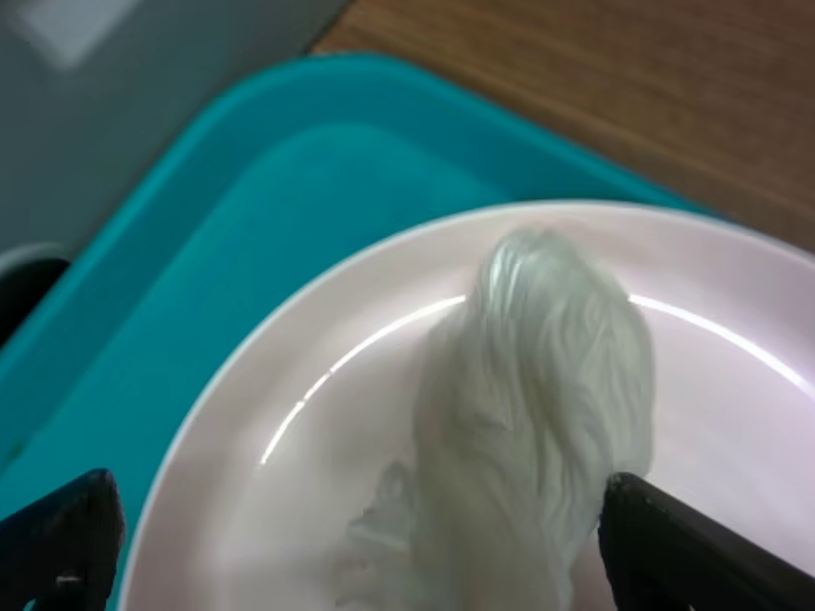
[request] Looking down the gripper's axis, how far ahead of the tips is the plate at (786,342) in inches?
[reply] Approx. 1.5 inches.
[request] How big a vertical shift, in the gripper's own frame, aims the gripper at the plate in inches?
[reply] 0.4 inches up.
[request] Should the end effector go left or right so it's aligned with the plate?
[reply] Right.
